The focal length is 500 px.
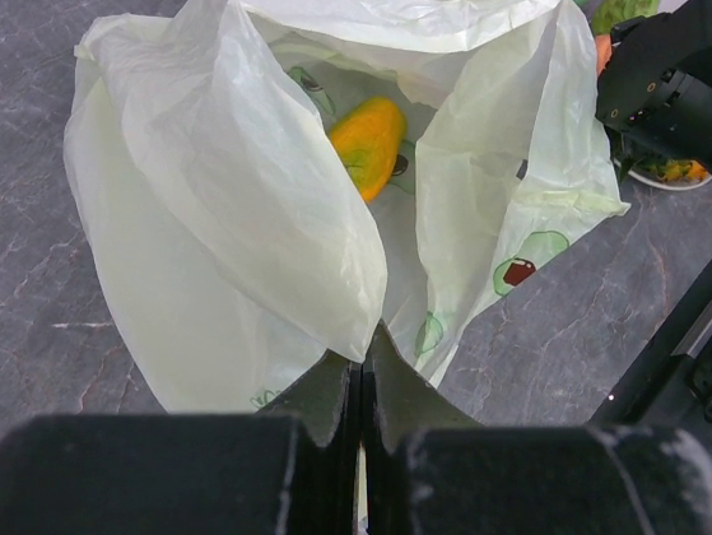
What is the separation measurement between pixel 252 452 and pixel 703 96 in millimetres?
268

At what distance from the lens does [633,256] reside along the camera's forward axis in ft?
1.64

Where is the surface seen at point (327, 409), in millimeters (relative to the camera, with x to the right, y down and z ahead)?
(-5, 23, 83)

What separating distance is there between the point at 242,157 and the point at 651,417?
478 mm

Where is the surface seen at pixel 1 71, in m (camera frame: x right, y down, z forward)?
(-0.266, -0.147, 0.377)

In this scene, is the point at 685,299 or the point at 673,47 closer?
the point at 673,47

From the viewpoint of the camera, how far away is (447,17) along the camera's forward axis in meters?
0.18

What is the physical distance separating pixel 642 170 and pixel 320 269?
1.658ft

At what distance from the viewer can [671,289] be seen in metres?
0.50

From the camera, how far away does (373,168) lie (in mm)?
354

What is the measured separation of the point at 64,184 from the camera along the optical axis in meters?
0.37

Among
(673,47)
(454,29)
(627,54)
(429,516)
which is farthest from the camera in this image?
(627,54)

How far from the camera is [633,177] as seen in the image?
0.53 metres

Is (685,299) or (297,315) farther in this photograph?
(685,299)

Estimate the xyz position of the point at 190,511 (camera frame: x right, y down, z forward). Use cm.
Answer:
(-1.0, 1.5, 3.1)

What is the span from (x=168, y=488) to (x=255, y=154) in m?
0.10

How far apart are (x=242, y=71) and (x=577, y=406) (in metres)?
0.42

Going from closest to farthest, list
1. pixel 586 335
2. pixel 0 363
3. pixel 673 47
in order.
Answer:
pixel 673 47, pixel 0 363, pixel 586 335

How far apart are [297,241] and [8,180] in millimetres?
339

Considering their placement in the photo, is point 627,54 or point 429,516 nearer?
point 429,516

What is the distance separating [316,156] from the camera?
124mm

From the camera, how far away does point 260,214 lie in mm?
124

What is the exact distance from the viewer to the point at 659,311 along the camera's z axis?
49.2 centimetres
